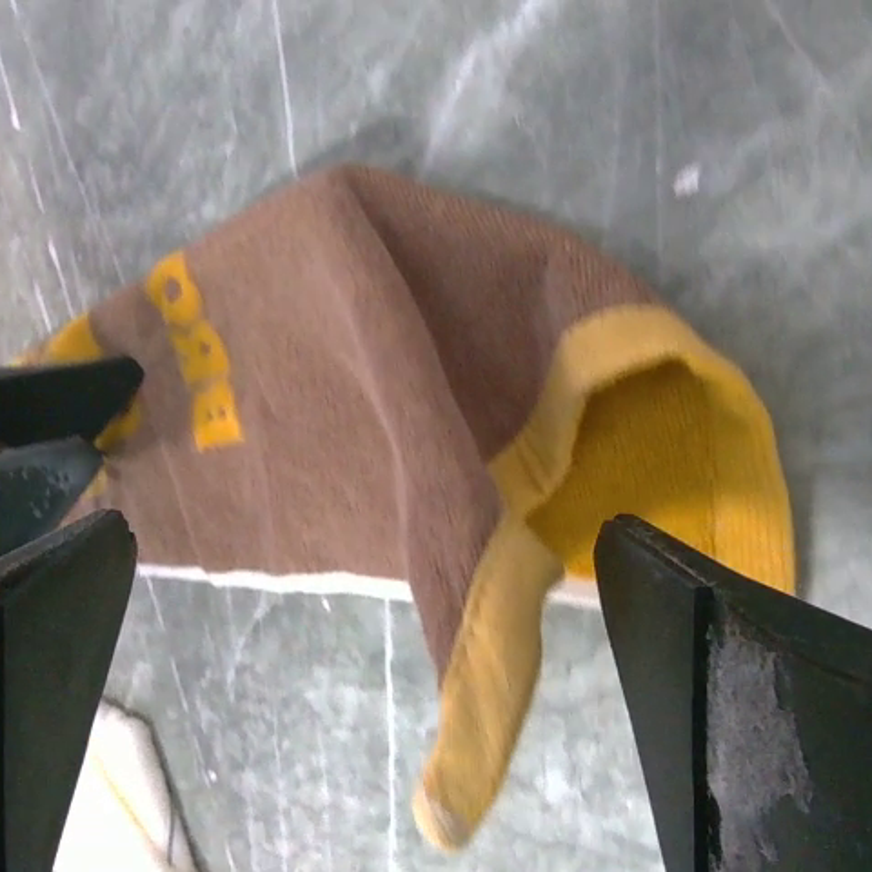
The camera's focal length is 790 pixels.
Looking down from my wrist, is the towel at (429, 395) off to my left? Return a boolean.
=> false
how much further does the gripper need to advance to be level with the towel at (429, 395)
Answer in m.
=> That'd be 0.033 m.
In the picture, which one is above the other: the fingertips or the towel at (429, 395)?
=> The towel at (429, 395) appears above the fingertips in the picture.
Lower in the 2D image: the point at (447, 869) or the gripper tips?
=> In the 2D image, the point at (447, 869) appears lower than the gripper tips.
